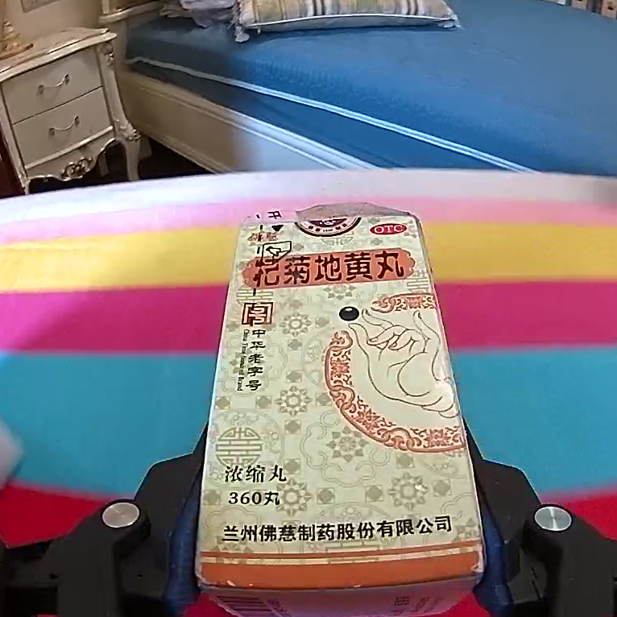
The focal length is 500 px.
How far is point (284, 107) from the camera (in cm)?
103.6
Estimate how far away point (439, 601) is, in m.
0.081
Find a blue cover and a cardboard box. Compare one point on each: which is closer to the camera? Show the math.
Blue cover: pixel (539, 85), depth ~ 80.5 cm
Cardboard box: pixel (337, 482), depth ~ 8.4 cm
Depths: 8.4 < 80.5
Closer to the camera: cardboard box
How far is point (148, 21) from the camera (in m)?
1.462
